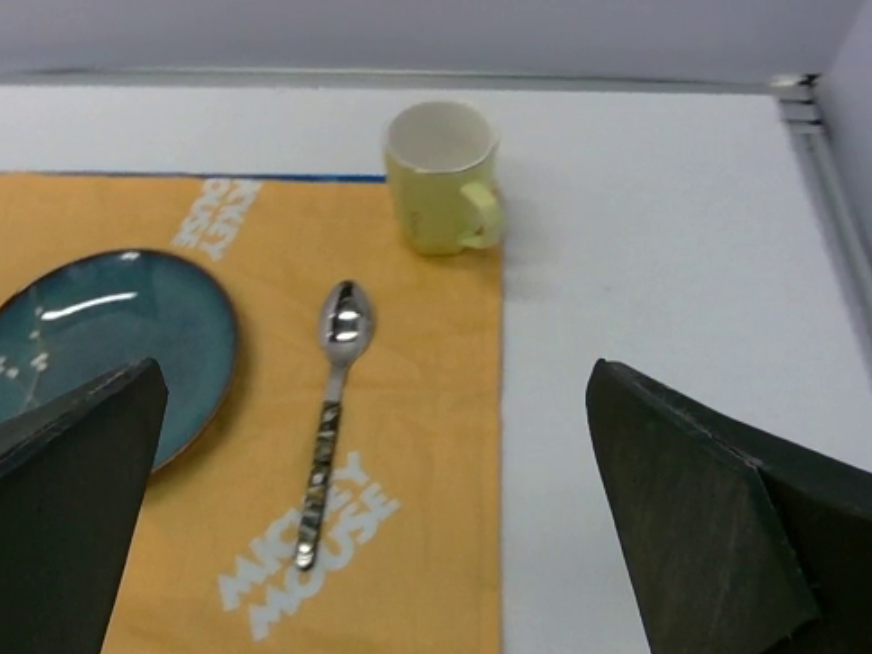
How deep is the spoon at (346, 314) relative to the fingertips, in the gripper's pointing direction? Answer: Depth-wise, along the approach, the spoon at (346, 314) lies in front of the fingers by 24.5 cm.
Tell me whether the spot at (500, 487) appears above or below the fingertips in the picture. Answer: In the picture, the spot at (500, 487) is below the fingertips.
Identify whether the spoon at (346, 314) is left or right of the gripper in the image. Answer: To bring the tool in line with the spoon at (346, 314), nudge it left.
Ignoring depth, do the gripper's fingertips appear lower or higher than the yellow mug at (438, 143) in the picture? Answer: The gripper's fingertips are lower in the picture.
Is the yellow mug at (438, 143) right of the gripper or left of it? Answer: Aligning the TCP with the yellow mug at (438, 143) requires a shift to the right.
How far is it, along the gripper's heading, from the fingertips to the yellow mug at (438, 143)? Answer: The forward distance from the fingertips along the gripper's axis to the yellow mug at (438, 143) is 35.4 cm.
